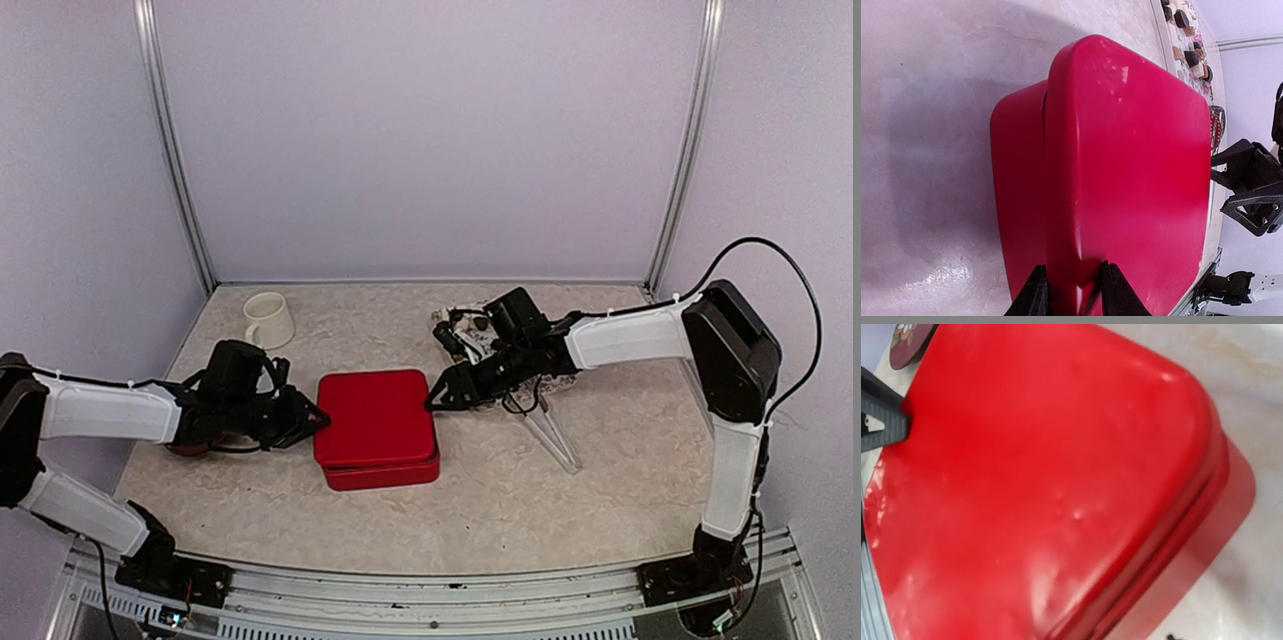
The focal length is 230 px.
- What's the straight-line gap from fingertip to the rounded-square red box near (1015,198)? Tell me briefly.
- Around 0.046 metres, I'd say.
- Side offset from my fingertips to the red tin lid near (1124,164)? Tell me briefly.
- 0.020 metres right, more or less.
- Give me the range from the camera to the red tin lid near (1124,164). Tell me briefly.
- Roughly 0.092 metres from the viewpoint.
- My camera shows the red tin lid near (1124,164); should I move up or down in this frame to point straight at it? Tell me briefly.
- The answer is up.
